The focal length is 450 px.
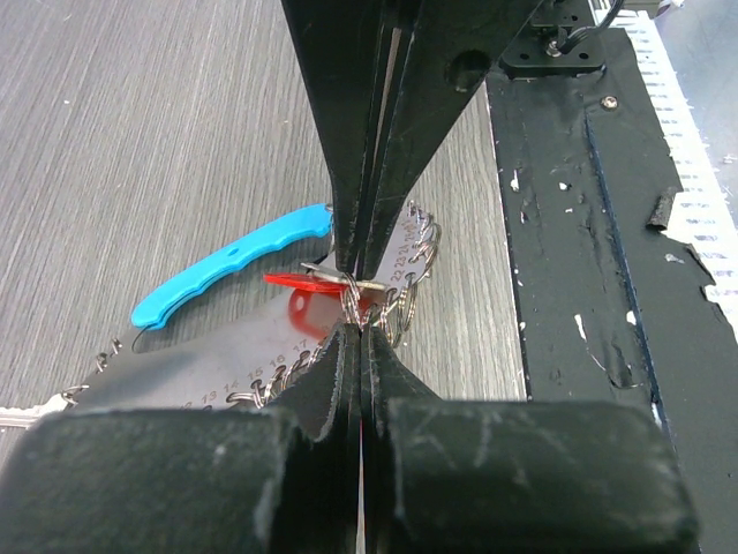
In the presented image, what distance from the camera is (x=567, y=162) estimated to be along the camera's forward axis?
0.28 m

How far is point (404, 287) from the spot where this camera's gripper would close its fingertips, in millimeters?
30

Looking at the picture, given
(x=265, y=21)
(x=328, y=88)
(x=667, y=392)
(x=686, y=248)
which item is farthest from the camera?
(x=265, y=21)

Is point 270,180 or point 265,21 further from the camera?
point 265,21

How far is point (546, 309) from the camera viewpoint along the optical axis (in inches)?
9.27

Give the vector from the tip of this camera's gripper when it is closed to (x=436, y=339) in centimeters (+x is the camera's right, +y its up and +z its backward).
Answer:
(3.7, -1.2, -8.0)

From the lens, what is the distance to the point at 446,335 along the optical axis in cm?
23.0

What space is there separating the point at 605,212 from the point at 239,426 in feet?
0.90

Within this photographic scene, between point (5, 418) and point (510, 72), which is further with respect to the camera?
point (510, 72)

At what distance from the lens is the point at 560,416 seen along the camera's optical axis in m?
0.03

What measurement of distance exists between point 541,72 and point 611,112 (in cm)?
5.4

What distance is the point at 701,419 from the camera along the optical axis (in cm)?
20.7

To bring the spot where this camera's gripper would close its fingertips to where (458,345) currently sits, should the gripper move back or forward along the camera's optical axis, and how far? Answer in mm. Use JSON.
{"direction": "forward", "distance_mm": 79}

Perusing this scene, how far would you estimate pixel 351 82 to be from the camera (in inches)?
3.70

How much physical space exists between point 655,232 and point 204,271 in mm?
248

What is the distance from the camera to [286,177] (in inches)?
10.89

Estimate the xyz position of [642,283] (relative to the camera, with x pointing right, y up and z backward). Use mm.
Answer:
(145, -2, -239)

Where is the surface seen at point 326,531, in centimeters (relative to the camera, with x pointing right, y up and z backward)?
(-0.6, -3.5, -6.2)

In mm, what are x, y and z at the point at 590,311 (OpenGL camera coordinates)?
(115, -16, -235)

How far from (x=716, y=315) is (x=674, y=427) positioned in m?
0.07

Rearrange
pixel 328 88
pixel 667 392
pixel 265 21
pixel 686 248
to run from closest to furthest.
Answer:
pixel 328 88
pixel 667 392
pixel 686 248
pixel 265 21

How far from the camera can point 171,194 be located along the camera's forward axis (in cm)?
27.3

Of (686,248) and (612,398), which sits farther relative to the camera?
(686,248)

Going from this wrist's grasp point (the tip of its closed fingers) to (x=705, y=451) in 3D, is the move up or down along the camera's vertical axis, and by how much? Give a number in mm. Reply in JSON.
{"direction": "down", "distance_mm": 59}

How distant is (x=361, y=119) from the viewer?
0.335ft

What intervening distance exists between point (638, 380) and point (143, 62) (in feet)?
1.23

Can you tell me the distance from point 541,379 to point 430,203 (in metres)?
0.11
